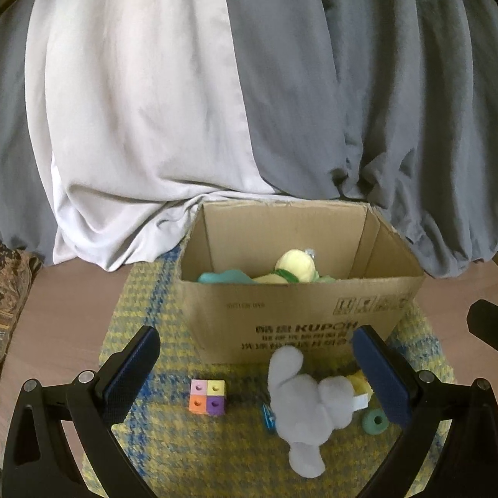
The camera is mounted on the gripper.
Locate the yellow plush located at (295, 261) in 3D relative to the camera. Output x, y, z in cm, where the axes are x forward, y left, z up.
31.1, -5.2, -0.2

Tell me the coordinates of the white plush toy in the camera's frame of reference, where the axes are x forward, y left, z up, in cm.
18.6, -4.9, -13.9

